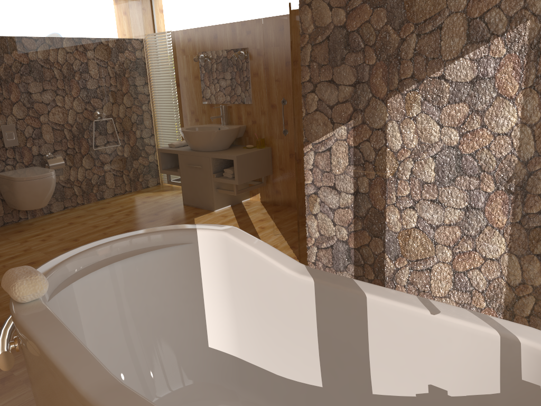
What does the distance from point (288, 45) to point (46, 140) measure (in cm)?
271

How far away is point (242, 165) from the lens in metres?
4.27

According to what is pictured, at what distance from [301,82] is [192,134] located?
2.02m

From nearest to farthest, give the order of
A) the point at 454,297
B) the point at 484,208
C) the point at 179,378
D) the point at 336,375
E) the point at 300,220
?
the point at 336,375, the point at 179,378, the point at 484,208, the point at 454,297, the point at 300,220

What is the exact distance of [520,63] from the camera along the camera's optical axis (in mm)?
1951

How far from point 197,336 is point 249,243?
0.47m

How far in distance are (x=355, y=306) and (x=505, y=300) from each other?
1115 millimetres

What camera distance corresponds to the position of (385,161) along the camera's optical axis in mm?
2447

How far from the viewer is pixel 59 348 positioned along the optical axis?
1179 millimetres

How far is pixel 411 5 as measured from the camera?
85.5 inches

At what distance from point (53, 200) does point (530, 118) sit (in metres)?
4.34

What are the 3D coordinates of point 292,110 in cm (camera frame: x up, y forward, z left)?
(69, 351, -16)

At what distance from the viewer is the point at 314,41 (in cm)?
254

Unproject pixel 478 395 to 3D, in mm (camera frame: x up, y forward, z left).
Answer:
(-532, 1294, -576)

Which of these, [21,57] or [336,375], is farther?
[21,57]

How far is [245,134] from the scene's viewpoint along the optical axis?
4.73 m

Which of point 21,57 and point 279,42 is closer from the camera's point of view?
point 279,42

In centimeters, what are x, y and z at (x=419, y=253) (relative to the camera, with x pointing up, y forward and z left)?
(-26, 245, -78)

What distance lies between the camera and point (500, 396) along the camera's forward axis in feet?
4.12

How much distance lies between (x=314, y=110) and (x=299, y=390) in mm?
1544

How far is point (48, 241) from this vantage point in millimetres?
3949

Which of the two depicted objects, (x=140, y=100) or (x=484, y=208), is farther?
(x=140, y=100)

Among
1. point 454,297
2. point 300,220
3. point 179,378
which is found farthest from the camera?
point 300,220
